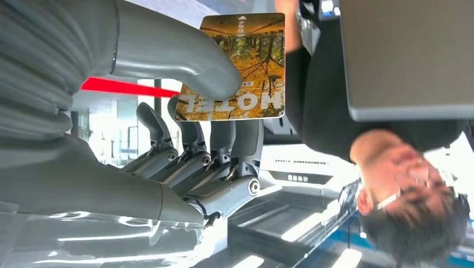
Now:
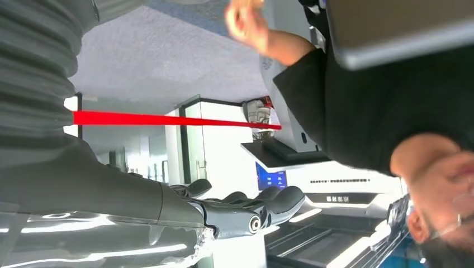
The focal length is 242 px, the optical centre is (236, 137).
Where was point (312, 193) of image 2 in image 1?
[275, 171]
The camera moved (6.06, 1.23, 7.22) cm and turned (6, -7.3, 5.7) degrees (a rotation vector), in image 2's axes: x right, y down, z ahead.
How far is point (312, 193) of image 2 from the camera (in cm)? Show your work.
Same point in image 1: (275, 171)
Lens distortion: small
With the camera's turn undone = (275, 171) rotated by (-6, 7.3, -5.7) degrees = (313, 193)
Parallax in x = 313 − 312 = 1 px, too small to triangulate
Depth ≈ 622.3 cm
